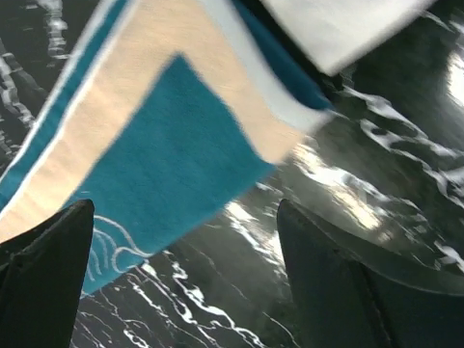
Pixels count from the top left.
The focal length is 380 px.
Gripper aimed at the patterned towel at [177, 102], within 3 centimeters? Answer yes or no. no
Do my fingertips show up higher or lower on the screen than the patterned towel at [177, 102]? lower
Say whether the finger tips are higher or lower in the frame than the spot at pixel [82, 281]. higher
